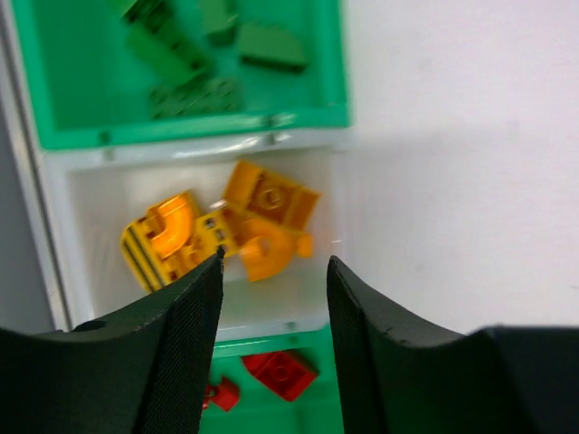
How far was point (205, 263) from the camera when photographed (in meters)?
0.131

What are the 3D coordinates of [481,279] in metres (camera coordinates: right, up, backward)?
(0.166, -0.052, -0.301)

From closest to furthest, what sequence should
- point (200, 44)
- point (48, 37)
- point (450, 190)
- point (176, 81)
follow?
1. point (48, 37)
2. point (176, 81)
3. point (200, 44)
4. point (450, 190)

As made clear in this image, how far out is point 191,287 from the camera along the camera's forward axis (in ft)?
0.344

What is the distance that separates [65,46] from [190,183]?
112 millimetres

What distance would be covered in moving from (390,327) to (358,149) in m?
0.216

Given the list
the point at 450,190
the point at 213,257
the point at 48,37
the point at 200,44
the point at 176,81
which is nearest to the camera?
the point at 213,257

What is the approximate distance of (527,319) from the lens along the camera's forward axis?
31.1 cm

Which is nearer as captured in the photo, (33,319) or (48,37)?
(48,37)

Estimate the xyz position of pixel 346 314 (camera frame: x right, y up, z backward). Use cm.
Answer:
(1.7, -2.7, -10.1)

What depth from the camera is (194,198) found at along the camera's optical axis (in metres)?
0.270

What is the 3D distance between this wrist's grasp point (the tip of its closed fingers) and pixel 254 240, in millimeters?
119

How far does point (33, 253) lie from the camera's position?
0.289 meters

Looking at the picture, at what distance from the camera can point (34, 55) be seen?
0.179 metres

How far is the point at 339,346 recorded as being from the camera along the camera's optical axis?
112 mm

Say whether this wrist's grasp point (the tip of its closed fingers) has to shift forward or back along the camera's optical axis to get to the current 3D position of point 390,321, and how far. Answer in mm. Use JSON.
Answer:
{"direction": "back", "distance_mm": 68}

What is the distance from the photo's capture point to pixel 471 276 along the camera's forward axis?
300 mm

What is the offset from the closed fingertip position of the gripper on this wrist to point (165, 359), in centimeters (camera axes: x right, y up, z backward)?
(-2.3, -1.5, 6.7)

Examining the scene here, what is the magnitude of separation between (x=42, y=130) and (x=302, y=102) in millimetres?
165

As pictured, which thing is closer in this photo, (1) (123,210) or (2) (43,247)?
(1) (123,210)

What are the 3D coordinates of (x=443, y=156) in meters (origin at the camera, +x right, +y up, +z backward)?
(0.124, 0.050, -0.280)

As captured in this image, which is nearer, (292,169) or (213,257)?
(213,257)

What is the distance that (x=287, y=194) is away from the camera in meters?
0.238

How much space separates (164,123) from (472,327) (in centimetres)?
29.7

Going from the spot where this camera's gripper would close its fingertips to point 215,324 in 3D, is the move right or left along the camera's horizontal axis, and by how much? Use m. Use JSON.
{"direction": "left", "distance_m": 0.022}

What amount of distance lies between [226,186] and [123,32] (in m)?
0.133

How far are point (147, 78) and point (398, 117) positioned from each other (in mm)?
189
